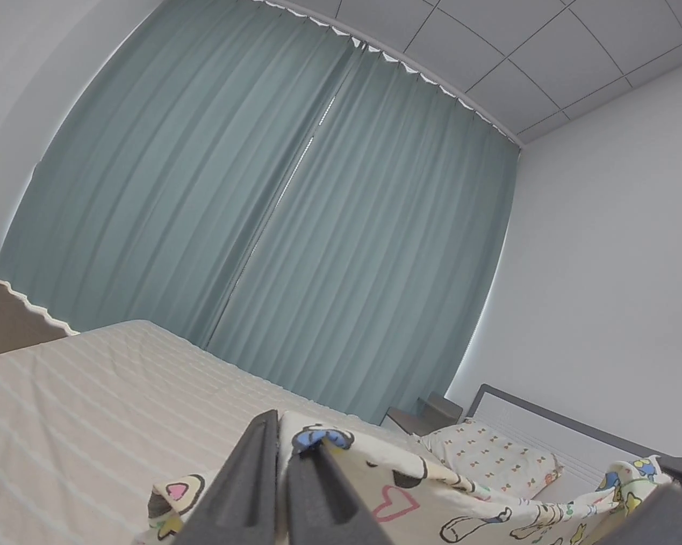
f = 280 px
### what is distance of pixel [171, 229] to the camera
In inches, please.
55.4 inches

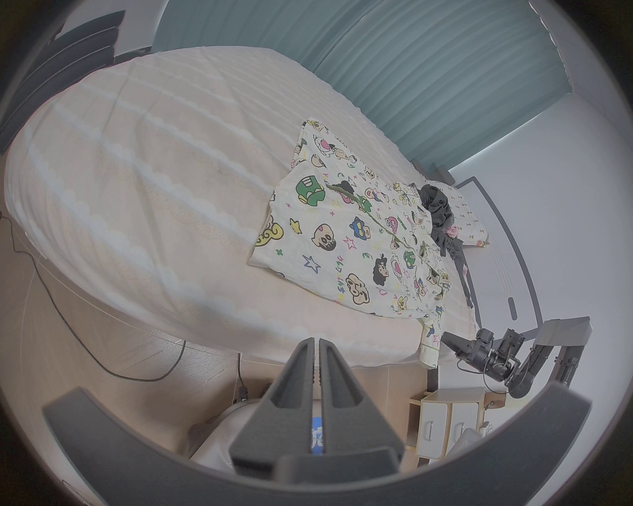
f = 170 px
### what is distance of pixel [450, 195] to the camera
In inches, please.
46.0 inches

